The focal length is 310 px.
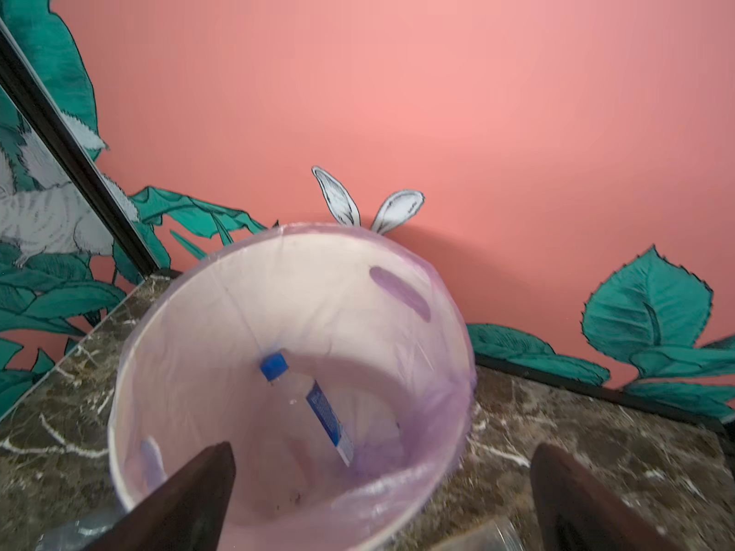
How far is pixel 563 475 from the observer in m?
0.069

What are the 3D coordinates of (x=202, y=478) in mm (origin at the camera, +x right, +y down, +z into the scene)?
(-43, 50, 81)

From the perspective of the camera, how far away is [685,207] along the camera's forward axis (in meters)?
0.330

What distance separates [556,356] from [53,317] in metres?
0.932

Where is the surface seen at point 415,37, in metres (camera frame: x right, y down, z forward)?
(0.050, -0.226, 0.319)

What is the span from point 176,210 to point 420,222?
46.8cm

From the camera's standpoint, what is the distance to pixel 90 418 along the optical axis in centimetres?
50.6

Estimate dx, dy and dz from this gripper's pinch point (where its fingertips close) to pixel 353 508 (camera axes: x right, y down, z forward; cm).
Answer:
(-1.1, 8.2, 9.5)

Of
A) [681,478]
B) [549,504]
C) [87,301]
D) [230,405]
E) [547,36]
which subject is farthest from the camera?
[87,301]

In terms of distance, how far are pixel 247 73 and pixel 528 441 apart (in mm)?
626

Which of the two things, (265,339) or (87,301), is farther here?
(87,301)

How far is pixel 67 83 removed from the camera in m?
0.491

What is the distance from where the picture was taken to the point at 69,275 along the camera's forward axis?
613mm

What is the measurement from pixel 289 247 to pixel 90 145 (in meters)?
0.497

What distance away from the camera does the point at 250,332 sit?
36.3cm

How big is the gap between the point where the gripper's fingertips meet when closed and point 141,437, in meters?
0.204

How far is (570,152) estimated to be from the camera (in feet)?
1.099

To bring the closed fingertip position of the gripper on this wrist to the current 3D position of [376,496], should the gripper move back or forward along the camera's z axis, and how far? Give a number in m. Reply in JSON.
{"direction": "forward", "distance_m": 0.095}

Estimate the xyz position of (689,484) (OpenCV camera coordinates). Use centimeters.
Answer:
(47.0, 28.5, 42.3)

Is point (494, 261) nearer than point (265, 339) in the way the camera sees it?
No

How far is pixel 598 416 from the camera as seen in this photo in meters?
0.488

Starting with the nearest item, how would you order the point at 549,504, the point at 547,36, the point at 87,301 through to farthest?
the point at 549,504, the point at 547,36, the point at 87,301

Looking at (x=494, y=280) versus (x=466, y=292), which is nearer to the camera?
(x=494, y=280)

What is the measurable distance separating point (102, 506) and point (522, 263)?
2.180 ft

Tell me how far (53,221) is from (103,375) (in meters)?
0.274

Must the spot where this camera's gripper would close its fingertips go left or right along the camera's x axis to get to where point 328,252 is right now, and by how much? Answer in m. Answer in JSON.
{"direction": "left", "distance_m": 0.045}

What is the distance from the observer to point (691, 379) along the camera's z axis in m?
0.470
